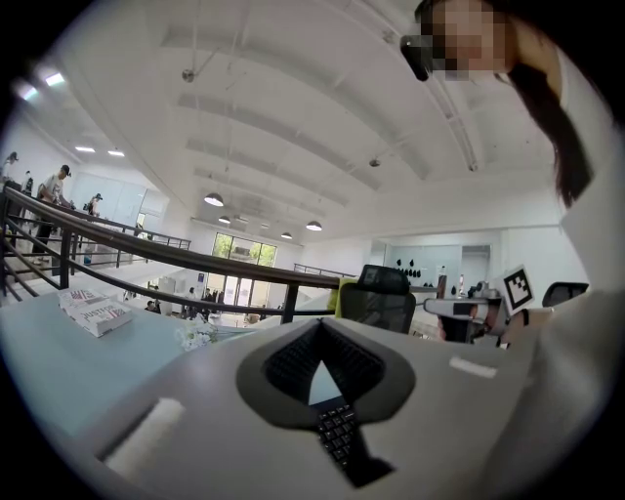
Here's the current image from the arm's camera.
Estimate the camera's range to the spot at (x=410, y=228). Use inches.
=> 126.5 inches
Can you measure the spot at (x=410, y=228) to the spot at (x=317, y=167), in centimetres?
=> 286.1 centimetres
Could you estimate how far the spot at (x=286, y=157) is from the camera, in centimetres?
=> 346.0 centimetres
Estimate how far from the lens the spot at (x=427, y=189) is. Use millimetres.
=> 2962 millimetres
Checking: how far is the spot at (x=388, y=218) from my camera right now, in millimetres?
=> 3849 millimetres
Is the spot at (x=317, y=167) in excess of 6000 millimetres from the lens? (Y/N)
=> N
